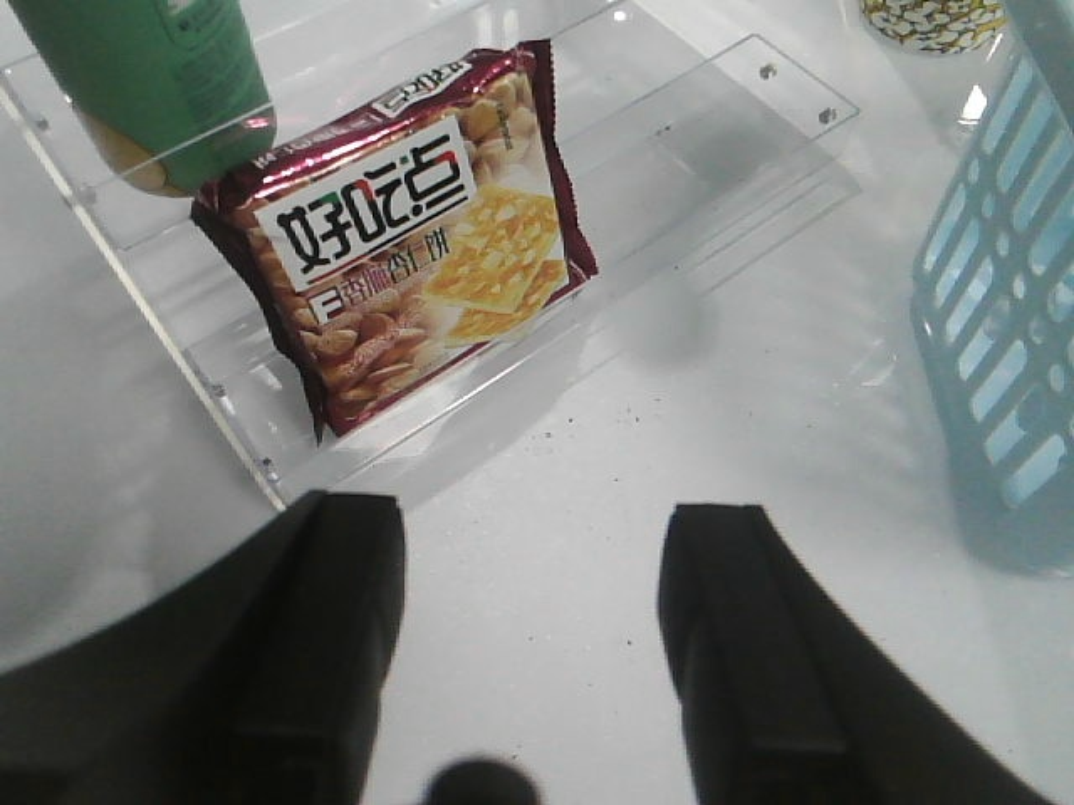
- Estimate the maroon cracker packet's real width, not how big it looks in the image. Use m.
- 0.133 meters
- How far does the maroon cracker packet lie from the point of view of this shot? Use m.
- About 0.308 meters from the camera.
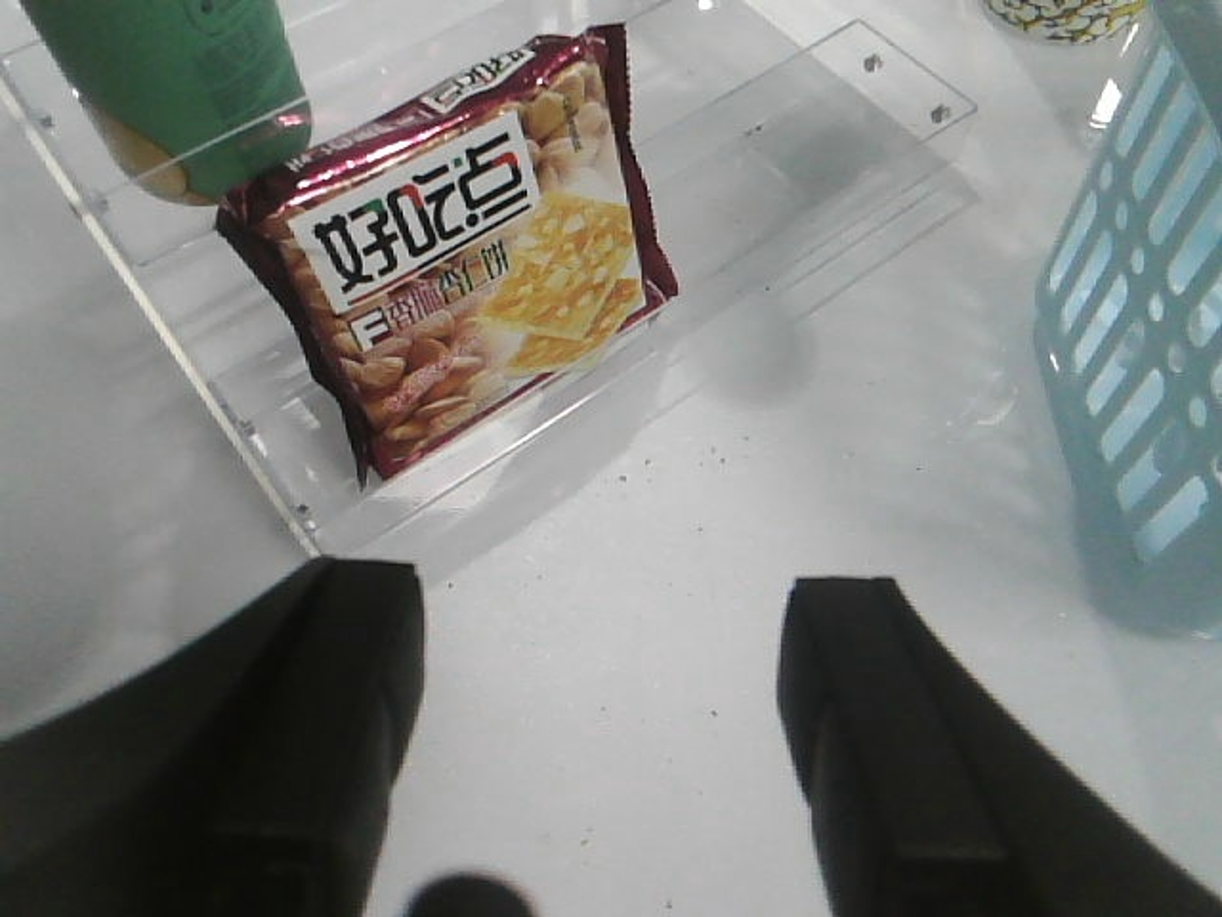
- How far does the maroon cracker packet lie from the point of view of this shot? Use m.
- About 0.309 meters from the camera.
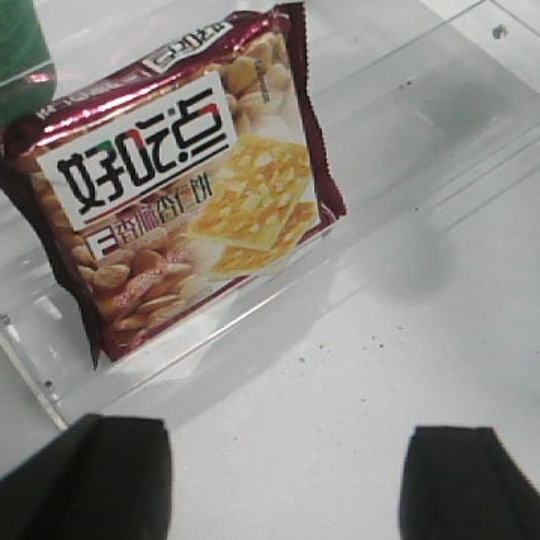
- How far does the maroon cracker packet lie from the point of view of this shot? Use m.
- About 0.308 meters from the camera.
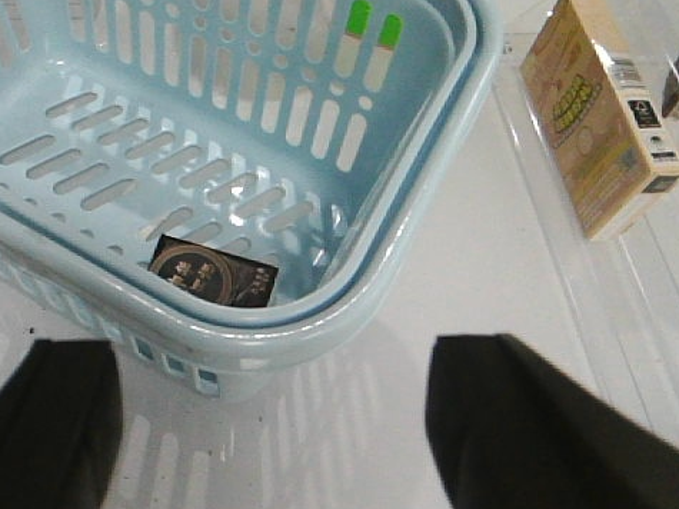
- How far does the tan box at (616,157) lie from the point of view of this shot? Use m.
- About 0.436 meters from the camera.
